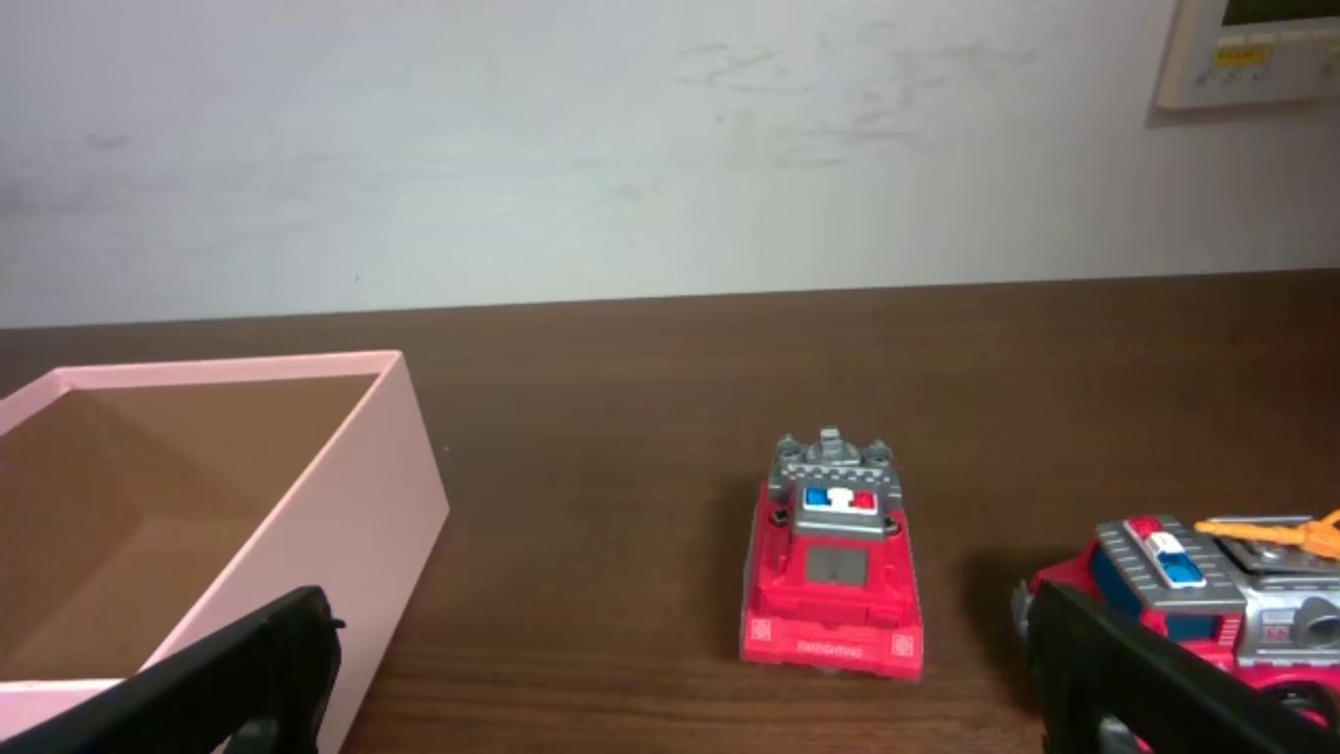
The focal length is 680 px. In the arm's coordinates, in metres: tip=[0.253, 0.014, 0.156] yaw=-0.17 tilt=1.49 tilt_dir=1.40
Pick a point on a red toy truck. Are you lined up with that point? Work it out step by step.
Red toy truck: at (830, 579)
Spot straight below the gripper: below the image
Offset right in the image ~ 0.052 m
Offset up in the image ~ 0.113 m
Image right, in the arm's axes = (cos(yaw), sin(yaw)) = (cos(-0.17), sin(-0.17)) = (0.986, -0.169)
Image up, in the arm's axes = (-sin(yaw), cos(yaw)) = (0.169, 0.986)
Move = offset right * image right + offset up * image up = 0.052 * (0.986, -0.169) + 0.113 * (0.169, 0.986) = (0.070, 0.103) m
Goal = tip + move = (0.253, 0.014) + (0.070, 0.103) = (0.323, 0.117) m
Distance to move = sqrt(0.070**2 + 0.103**2) = 0.125 m
Lined up (within 0.02 m)? 0.125 >= 0.02, so no
